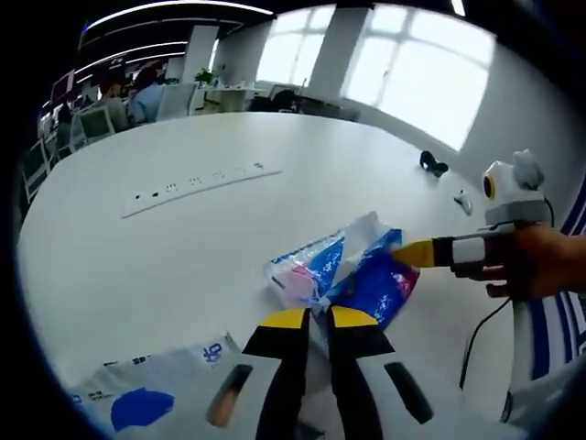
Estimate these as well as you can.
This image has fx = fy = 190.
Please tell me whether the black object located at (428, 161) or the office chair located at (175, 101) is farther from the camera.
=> office chair
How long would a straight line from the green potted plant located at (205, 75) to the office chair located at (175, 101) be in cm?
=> 167.3
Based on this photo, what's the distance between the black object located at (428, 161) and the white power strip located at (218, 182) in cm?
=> 93.9
